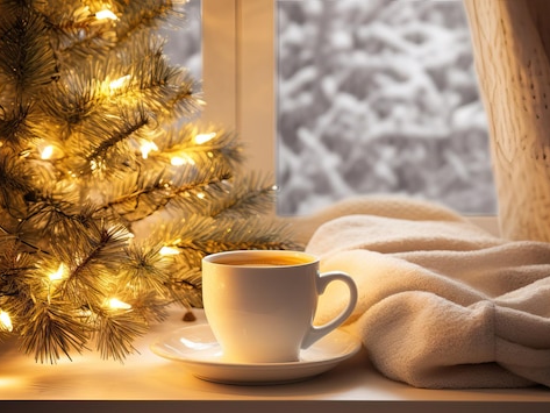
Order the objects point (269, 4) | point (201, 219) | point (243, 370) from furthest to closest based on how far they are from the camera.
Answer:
point (269, 4), point (201, 219), point (243, 370)

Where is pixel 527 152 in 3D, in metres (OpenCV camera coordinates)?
(0.35, -0.07, 1.06)

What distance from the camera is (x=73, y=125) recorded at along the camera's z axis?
0.92 metres

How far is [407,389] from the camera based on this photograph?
0.78m

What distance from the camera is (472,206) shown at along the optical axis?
146 cm

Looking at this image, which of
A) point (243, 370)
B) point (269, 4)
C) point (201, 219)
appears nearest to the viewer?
point (243, 370)

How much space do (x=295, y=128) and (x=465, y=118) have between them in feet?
1.06

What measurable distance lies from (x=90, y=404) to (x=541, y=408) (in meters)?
0.44

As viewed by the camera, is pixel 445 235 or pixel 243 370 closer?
pixel 243 370

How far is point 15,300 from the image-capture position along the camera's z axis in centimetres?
85

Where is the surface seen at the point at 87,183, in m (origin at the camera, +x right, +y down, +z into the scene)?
(-0.25, -0.03, 1.02)

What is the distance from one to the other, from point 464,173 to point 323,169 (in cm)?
27

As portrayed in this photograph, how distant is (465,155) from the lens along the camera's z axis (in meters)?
1.46

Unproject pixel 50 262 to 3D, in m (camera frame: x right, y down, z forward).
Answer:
(-0.25, 0.06, 0.86)

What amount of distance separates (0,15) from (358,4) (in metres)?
0.71

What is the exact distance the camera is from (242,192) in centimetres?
113

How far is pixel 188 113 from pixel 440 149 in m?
0.58

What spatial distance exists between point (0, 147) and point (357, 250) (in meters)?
0.45

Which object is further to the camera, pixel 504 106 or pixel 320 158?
pixel 320 158

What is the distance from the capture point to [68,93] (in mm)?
928

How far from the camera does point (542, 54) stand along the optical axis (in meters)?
1.05

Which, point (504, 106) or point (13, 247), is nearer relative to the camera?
point (13, 247)

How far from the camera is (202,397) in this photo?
2.49ft
